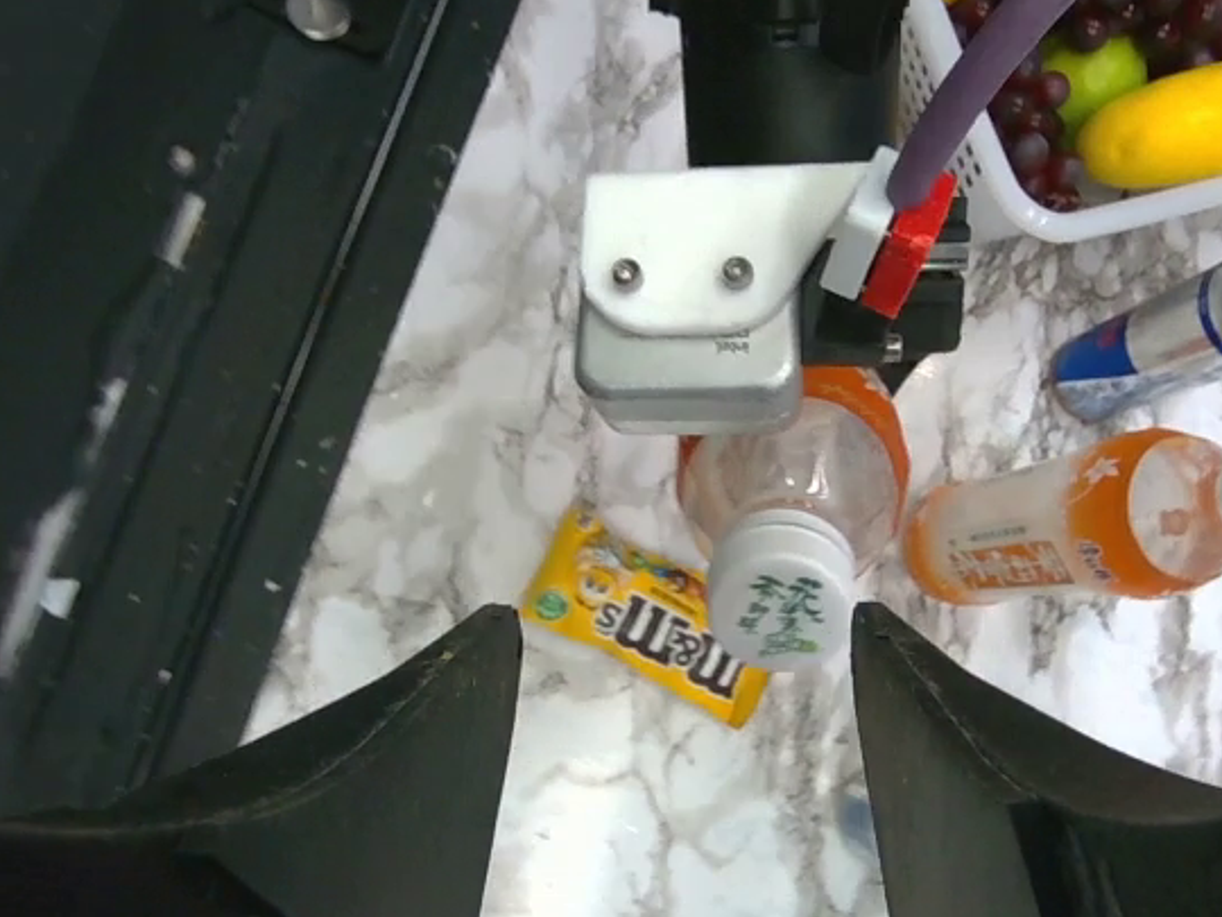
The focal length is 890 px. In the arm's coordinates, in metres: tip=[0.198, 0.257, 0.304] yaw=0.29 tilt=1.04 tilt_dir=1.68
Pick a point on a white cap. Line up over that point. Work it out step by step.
White cap: at (781, 573)
Where the gripper would land: (529, 637)
Error right in the picture ≈ 0.023 m
Error up in the picture ≈ 0.010 m
Picture right, in the arm's axes = (cos(yaw), sin(yaw)) = (cos(0.29), sin(0.29)) = (0.958, 0.286)
Picture up, in the arm's axes = (-sin(yaw), cos(yaw)) = (-0.286, 0.958)
Move = error right × picture right + error up × picture up = 0.023 × (0.958, 0.286) + 0.010 × (-0.286, 0.958) = (0.019, 0.016) m
Target = tip + move = (0.198, 0.257) + (0.019, 0.016) = (0.217, 0.273) m
Distance to move = √(0.019² + 0.016²) = 0.025 m
Lined up before the move (within 0.02 m)? 0.025 ≥ 0.02, so no
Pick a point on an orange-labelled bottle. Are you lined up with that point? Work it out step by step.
Orange-labelled bottle: at (1148, 515)
Where the gripper would land: (529, 637)
Error right in the picture ≈ 0.196 m
Error up in the picture ≈ 0.040 m
Picture right, in the arm's axes = (cos(yaw), sin(yaw)) = (cos(0.29), sin(0.29)) = (0.958, 0.286)
Picture up, in the arm's axes = (-sin(yaw), cos(yaw)) = (-0.286, 0.958)
Move = error right × picture right + error up × picture up = 0.196 × (0.958, 0.286) + 0.040 × (-0.286, 0.958) = (0.176, 0.094) m
Target = tip + move = (0.198, 0.257) + (0.176, 0.094) = (0.374, 0.351) m
Distance to move = √(0.176² + 0.094²) = 0.200 m
Lined up (within 0.02 m)? 0.200 ≥ 0.02, so no
